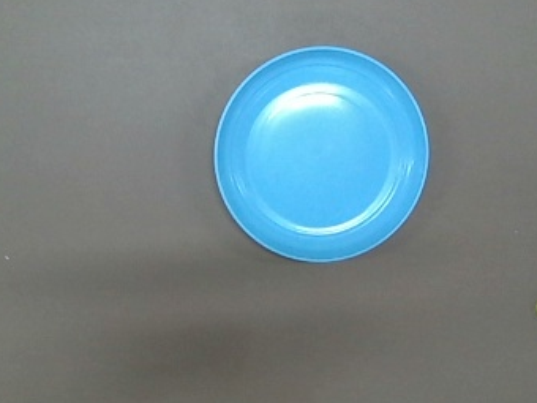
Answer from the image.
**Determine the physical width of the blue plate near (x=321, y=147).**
I'd say 196 millimeters.

